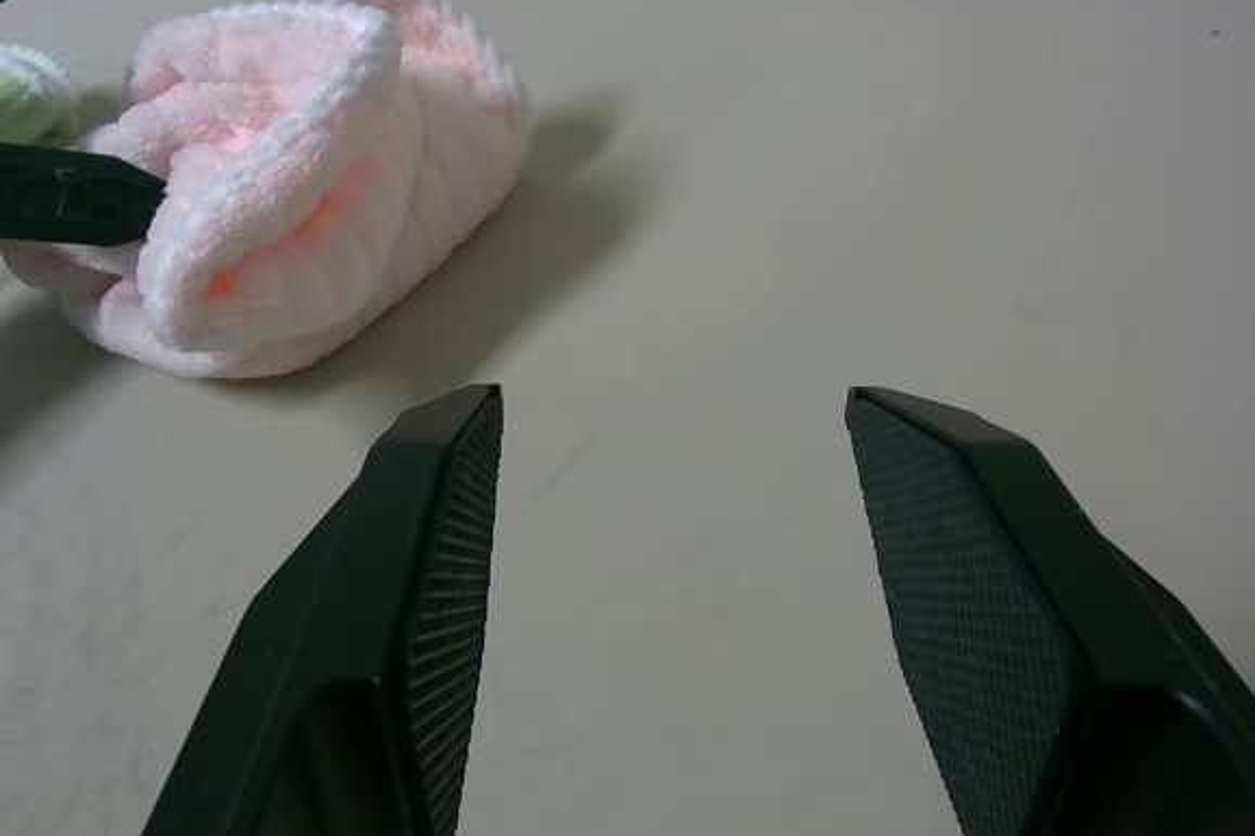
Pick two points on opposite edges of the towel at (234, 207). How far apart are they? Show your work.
Physical span ≈ 15.8 cm
Endpoints: (101, 341), (441, 1)
Span in the image = √((441 - 101)² + (341 - 1)²) = 481 px
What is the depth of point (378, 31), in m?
0.235
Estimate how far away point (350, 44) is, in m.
0.239
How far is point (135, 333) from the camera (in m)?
0.268
